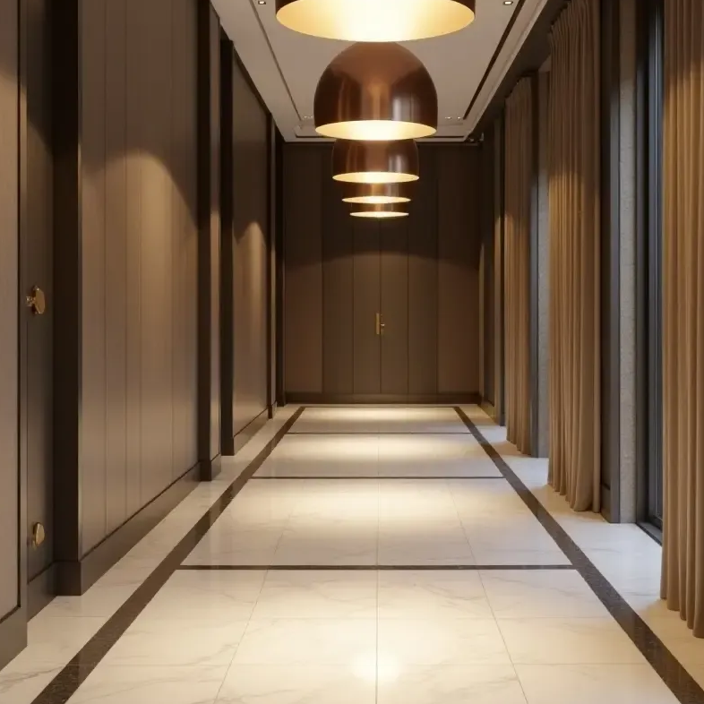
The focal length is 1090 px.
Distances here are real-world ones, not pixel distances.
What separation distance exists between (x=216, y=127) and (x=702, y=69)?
516cm

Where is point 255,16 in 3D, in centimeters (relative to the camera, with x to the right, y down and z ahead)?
(-77, -269, 872)

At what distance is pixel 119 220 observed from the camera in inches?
236

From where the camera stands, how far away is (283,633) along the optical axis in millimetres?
4566

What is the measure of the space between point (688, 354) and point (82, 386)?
2.81 metres

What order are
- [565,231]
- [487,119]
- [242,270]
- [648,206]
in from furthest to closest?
[487,119], [242,270], [565,231], [648,206]

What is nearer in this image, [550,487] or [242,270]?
[550,487]

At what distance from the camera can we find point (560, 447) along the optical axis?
801cm

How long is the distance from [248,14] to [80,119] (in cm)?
389

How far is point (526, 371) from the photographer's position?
411 inches

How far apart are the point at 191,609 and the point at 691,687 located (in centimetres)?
222

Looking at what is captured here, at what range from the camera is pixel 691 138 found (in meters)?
4.64

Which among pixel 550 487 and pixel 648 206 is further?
pixel 550 487

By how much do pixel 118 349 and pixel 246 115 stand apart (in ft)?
18.6

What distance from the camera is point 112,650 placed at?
173 inches

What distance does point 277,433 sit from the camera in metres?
11.8

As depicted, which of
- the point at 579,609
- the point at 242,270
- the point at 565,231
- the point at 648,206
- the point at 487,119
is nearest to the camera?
the point at 579,609

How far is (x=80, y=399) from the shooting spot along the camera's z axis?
521 cm

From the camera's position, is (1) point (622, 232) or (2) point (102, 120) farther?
(1) point (622, 232)

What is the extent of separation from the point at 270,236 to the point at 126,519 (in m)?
7.79

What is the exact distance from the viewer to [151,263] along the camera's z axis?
6864 millimetres

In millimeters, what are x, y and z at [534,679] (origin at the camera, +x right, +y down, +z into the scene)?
(663, 1189, 3987)

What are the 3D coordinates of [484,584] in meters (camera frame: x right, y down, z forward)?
(0.65, 1.14, 5.39)
